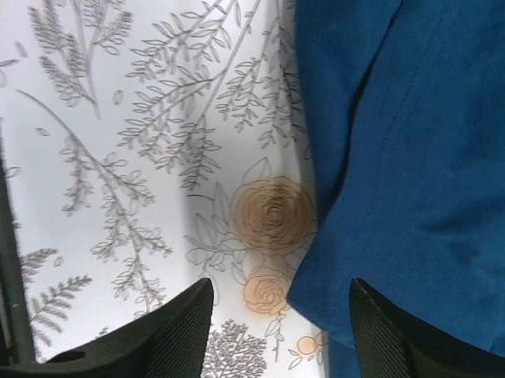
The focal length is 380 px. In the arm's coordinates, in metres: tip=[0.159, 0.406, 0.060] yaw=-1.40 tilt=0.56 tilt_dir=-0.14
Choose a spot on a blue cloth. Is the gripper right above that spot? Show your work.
Blue cloth: pixel (450, 107)
Where the gripper would land: (264, 247)
Gap right in the picture ≈ 0.079 m
Gap up in the picture ≈ 0.066 m
Picture right, in the arm's axes = (cos(yaw), sin(yaw)) = (cos(-1.40), sin(-1.40)) = (0.170, -0.985)
Picture up, in the arm's axes = (-sin(yaw), cos(yaw)) = (0.985, 0.170)
Move = gap right × picture right + gap up × picture up = 0.079 × (0.170, -0.985) + 0.066 × (0.985, 0.170) = (0.078, -0.067) m
Target = tip + move = (0.159, 0.406) + (0.078, -0.067) = (0.237, 0.339) m
Distance to move = √(0.078² + (-0.067)²) = 0.103 m
Lined up (within 0.02 m)? 0.103 ≥ 0.02, so no
